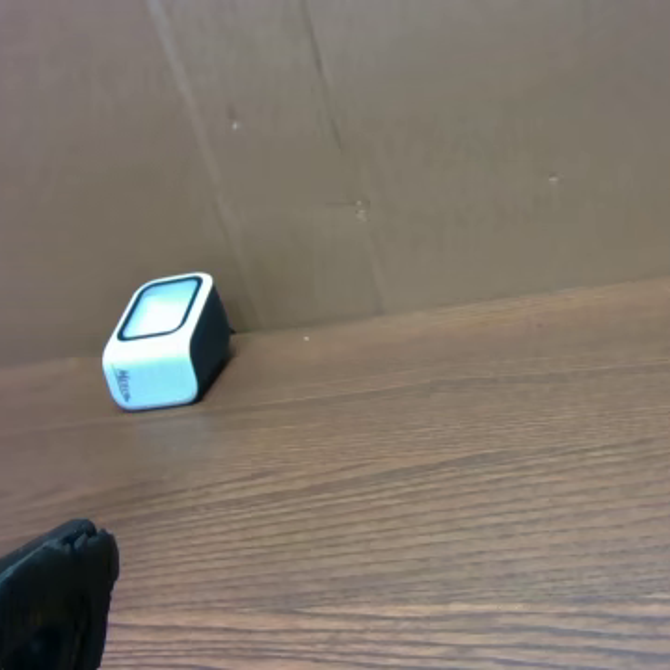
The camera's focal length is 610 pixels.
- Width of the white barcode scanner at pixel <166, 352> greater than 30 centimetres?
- no
